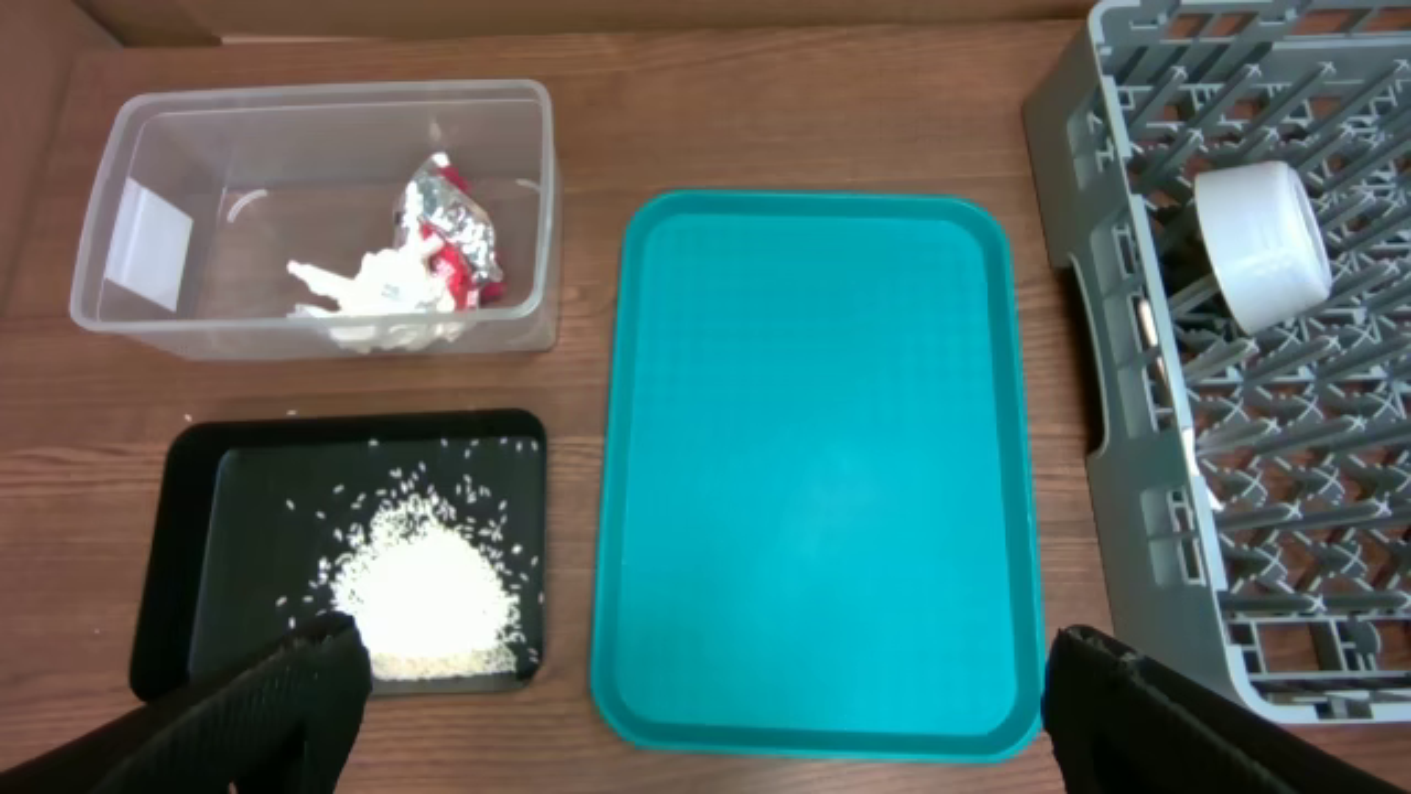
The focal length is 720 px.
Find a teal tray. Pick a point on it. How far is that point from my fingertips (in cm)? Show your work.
Where the fingertips would meet: pixel (700, 653), depth ≈ 9.5 cm
Teal tray: pixel (816, 614), depth ≈ 50.0 cm
Forward = object depth - fingertip depth = 50.0 - 9.5 = 40.5 cm
Right of the fingertips ≈ 7.7 cm
Down from the fingertips ≈ 11.6 cm
Total distance = sqrt(forward^2 + right^2 + down^2) = sqrt(40.5^2 + 7.7^2 + 11.6^2) = 42.8 cm
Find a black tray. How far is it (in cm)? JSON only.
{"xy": [237, 548], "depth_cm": 52.0}
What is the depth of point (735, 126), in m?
0.616
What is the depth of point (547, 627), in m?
0.501
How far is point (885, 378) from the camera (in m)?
0.547
